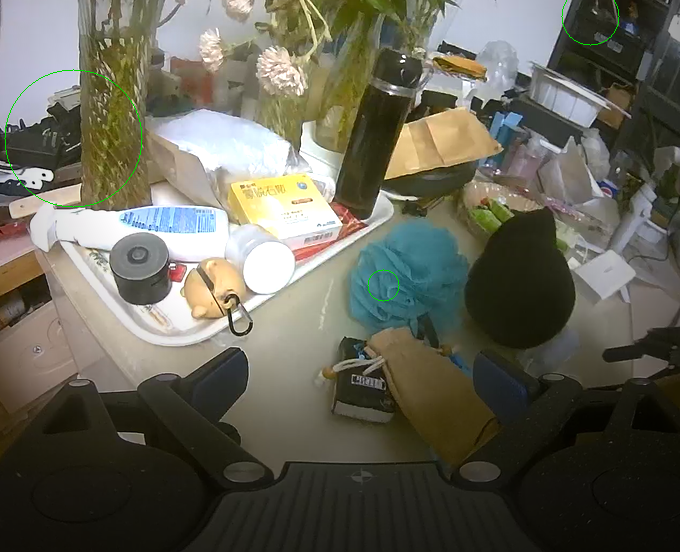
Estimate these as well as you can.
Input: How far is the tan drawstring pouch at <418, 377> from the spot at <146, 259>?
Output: 26.1 centimetres
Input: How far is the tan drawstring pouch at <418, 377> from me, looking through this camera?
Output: 31.8 centimetres
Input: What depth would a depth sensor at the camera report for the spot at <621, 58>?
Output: 102.2 centimetres
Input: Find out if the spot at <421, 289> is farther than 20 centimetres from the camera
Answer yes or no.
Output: yes
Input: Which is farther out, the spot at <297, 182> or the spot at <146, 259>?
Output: the spot at <297, 182>
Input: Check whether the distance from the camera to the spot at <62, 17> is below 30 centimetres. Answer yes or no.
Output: no
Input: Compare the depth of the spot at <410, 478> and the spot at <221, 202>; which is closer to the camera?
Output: the spot at <410, 478>
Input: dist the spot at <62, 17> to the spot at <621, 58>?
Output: 171.3 centimetres
